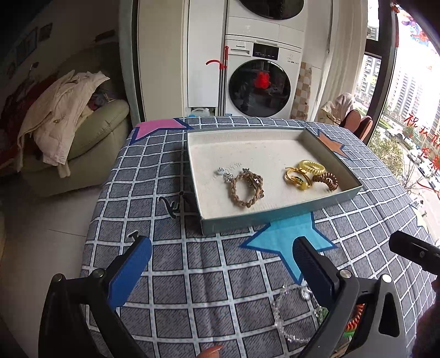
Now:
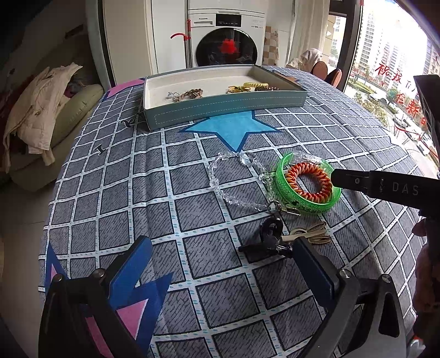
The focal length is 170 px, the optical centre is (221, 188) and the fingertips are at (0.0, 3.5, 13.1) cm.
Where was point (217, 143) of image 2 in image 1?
[281, 269]
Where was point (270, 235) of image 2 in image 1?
out of view
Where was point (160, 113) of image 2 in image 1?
[219, 222]
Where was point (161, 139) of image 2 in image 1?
[219, 256]
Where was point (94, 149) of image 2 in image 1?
[128, 237]
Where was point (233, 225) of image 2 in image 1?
[289, 355]
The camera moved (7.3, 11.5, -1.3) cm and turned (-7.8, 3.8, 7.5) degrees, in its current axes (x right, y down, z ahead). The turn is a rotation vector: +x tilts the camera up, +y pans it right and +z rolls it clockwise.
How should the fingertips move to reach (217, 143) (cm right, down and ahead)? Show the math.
Same point in image 1: (281, 269)
Lens distortion: too large to triangulate
Depth ≈ 20.2 cm
Right of the camera ≈ -0.5 cm
Down from the camera ≈ -5.5 cm
From the fingertips = (right, down, depth) - fingertips = (-0.5, -5.5, 20.2) - (0.0, 3.5, 13.1) = (-0.5, -9.0, 7.1) cm
Would closing now pinch that exact spot? no
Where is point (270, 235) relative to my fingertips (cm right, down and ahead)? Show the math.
Same point in image 1: out of view, so can't triangulate
Depth ≈ 11.7 cm
Right of the camera ≈ 3.6 cm
Down from the camera ≈ 3.4 cm
From the fingertips = (right, down, depth) - fingertips = (3.6, 3.4, 11.7) - (0.0, 3.5, 13.1) = (3.6, -0.1, -1.4) cm
Would closing now pinch that exact spot? maybe
